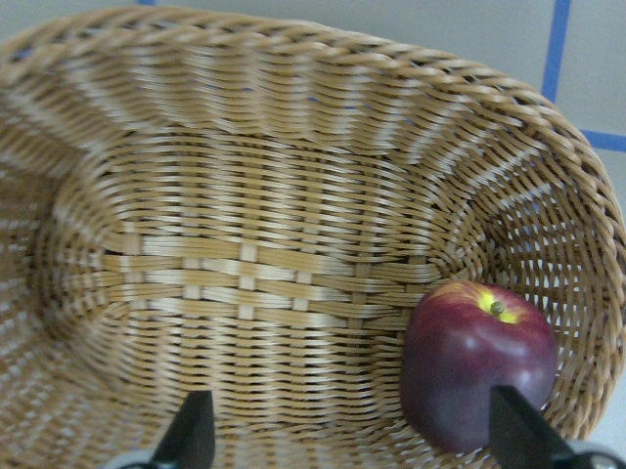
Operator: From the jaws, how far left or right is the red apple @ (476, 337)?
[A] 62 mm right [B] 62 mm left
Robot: A
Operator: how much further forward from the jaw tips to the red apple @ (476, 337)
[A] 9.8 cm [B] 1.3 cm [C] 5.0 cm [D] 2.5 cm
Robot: C
